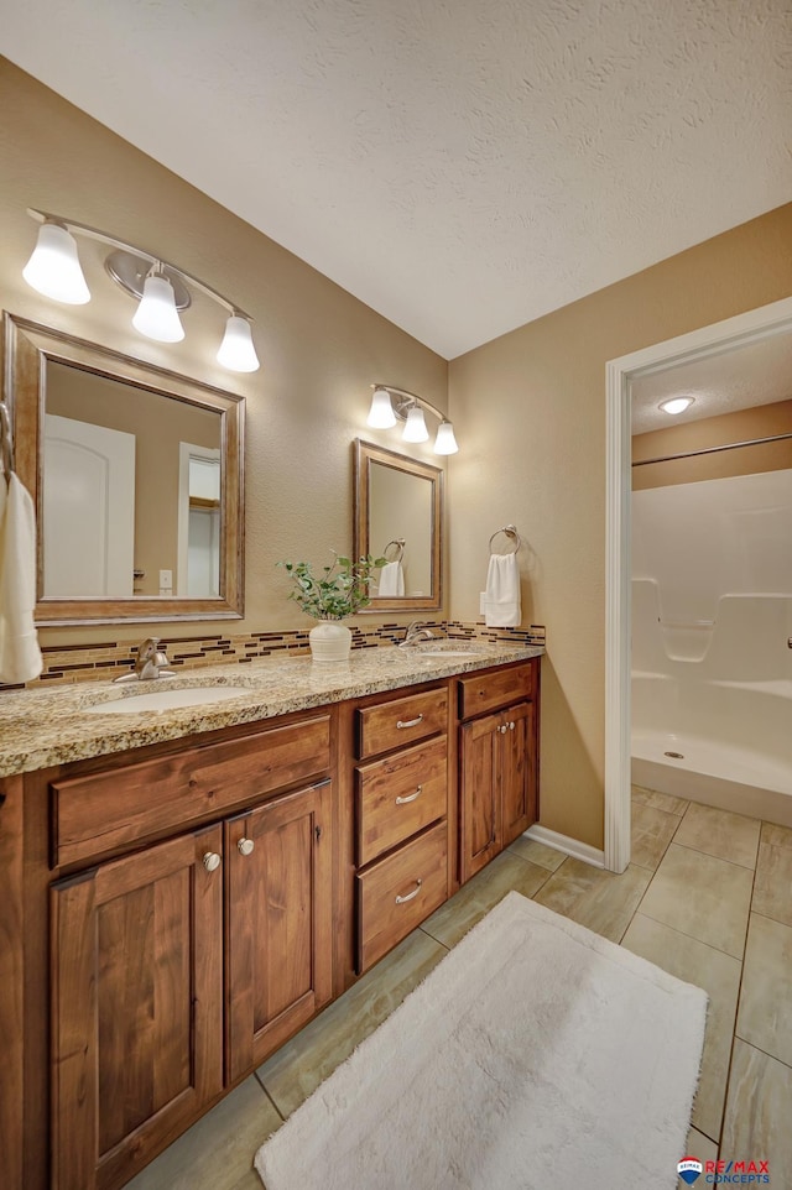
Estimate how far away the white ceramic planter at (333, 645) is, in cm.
158.8
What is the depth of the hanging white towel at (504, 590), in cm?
209.4
